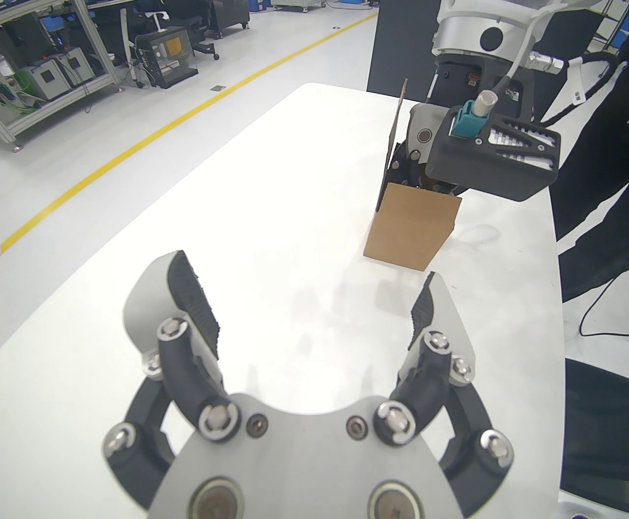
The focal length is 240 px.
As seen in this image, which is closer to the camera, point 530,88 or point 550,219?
point 530,88

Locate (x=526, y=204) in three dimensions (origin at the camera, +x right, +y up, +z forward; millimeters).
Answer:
(361, 95, 365)

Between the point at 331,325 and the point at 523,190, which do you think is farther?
the point at 331,325

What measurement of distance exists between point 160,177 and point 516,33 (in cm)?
172.2

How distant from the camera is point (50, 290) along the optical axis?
1.01m

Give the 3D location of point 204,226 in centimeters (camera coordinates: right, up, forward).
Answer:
(-15.6, 5.4, 35.5)

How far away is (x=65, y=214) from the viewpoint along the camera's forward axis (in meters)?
1.27

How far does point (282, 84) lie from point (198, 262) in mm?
2574

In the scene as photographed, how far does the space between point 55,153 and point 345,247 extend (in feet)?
8.22

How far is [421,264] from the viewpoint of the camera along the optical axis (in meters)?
0.29

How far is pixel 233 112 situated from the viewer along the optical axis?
6.226 feet

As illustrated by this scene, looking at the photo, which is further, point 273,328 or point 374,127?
point 374,127

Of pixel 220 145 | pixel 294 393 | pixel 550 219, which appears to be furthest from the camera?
pixel 220 145

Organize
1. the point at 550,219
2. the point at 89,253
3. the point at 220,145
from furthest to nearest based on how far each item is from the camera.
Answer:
the point at 220,145 > the point at 89,253 > the point at 550,219

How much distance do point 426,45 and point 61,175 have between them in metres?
2.25

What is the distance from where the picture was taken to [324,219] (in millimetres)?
355

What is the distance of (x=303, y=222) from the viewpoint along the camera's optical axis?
13.91 inches

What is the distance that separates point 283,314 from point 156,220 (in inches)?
10.17

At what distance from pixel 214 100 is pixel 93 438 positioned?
250.5 centimetres

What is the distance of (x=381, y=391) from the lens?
223 mm

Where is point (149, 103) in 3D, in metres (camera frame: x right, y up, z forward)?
(-1.445, 1.453, 2.040)

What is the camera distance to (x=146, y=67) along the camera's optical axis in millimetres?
2104

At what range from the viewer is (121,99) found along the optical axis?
2.13m
